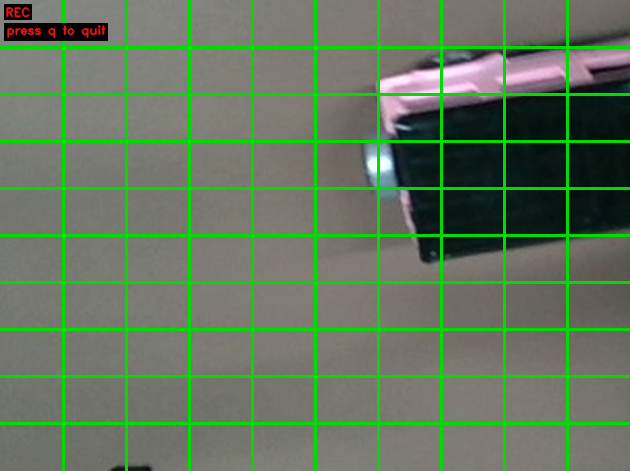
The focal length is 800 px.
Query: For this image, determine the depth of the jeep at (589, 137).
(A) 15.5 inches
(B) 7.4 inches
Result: B
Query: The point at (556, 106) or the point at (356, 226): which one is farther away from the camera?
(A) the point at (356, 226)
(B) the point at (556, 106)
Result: A
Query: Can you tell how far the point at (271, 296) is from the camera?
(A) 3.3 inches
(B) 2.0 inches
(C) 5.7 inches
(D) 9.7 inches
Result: D
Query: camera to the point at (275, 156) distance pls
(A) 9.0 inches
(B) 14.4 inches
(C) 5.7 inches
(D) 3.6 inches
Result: A
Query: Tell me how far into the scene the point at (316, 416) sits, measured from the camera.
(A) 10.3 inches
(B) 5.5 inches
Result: A
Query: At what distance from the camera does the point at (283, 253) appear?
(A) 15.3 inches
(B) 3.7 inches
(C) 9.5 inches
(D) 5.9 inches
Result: C
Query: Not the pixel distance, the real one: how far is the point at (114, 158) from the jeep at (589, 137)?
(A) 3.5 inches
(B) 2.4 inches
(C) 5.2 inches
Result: C
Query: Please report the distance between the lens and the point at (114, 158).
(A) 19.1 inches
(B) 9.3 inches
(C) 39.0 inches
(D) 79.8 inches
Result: B
